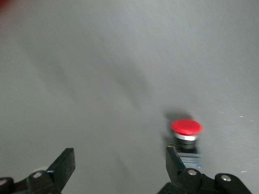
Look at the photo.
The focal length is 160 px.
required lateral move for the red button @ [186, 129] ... right
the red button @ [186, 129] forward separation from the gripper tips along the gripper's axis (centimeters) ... 5.4
